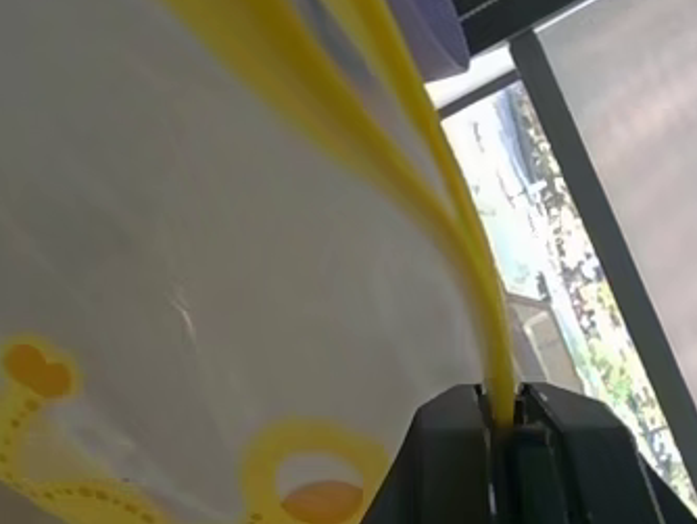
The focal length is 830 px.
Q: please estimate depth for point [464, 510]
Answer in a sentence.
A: From the lens, point [464, 510] is about 67 mm away.
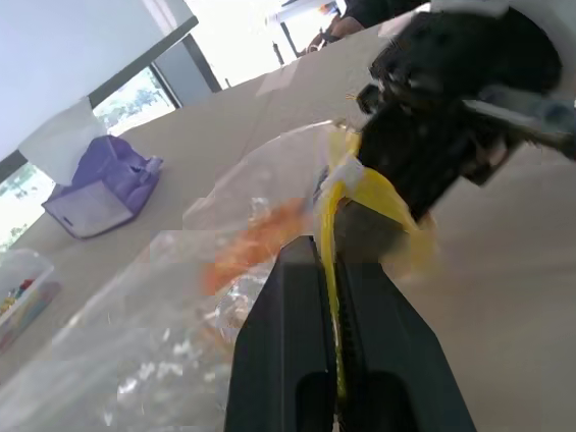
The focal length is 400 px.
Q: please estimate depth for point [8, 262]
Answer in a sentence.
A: From the lens, point [8, 262] is about 424 mm away.
